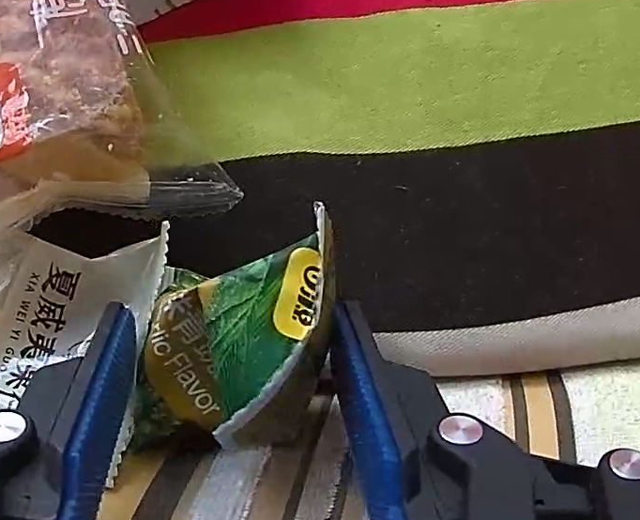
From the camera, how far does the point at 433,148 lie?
0.468 ft

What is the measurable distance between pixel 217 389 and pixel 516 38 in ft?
0.390

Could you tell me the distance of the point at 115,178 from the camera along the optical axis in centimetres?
13.0

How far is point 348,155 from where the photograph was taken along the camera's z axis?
5.73 inches

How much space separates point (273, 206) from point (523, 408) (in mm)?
78

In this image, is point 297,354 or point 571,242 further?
point 571,242

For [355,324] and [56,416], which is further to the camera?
[355,324]

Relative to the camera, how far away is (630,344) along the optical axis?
12.5cm

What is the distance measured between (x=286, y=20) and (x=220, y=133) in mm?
40

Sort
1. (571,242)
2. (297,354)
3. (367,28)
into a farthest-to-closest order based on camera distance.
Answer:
(367,28)
(571,242)
(297,354)

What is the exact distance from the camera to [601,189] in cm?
13.3

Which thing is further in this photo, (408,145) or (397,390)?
(408,145)

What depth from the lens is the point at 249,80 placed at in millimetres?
156

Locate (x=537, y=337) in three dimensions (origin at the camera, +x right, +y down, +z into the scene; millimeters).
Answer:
(51, 19, 128)

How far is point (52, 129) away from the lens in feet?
0.367

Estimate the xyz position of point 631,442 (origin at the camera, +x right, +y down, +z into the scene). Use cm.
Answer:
(6.8, 4.1, 10.8)

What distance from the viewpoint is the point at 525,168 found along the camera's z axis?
0.138 metres

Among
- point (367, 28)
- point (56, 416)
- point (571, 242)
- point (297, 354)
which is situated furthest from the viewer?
point (367, 28)

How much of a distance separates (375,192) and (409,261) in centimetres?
1.9

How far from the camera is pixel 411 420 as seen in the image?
89mm

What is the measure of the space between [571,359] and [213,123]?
0.112 metres

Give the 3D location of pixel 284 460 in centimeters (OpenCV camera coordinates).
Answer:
(-0.6, 4.3, 11.8)
